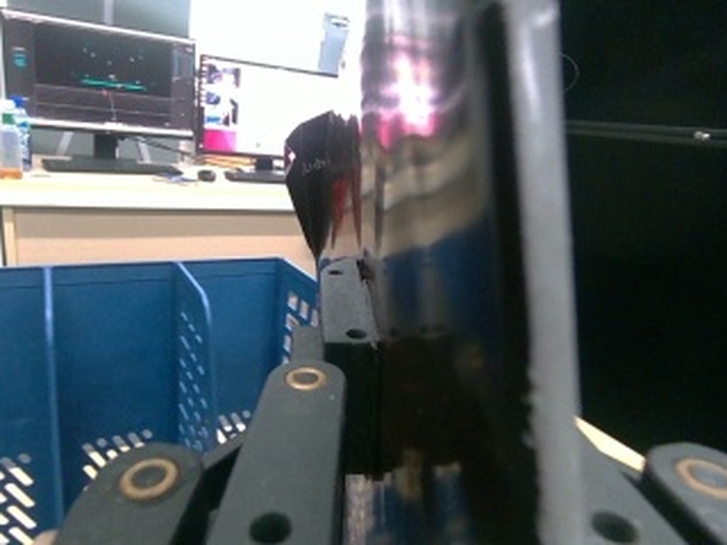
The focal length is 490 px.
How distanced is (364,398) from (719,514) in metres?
0.051

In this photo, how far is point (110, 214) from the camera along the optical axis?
138.8 cm

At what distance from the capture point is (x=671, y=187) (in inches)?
51.77

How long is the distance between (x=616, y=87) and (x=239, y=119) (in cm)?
127.0

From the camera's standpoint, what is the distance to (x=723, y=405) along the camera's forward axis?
1.186 metres

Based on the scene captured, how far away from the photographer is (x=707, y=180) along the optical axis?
1234 millimetres

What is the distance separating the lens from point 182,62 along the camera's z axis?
1.729 m

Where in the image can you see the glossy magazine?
(441, 205)

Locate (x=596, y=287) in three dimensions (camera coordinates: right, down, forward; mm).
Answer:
(690, 44, 1530)

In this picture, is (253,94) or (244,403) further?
(253,94)

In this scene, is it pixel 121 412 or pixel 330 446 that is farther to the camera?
pixel 121 412

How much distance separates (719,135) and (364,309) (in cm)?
139.2

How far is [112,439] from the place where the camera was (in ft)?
1.159

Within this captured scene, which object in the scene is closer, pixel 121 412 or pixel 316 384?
pixel 316 384

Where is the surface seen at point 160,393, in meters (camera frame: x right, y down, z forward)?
(-0.154, 0.092, 0.361)

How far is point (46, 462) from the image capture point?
32.9 cm

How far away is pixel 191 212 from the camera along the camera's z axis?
1.516m

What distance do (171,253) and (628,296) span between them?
135.2 cm
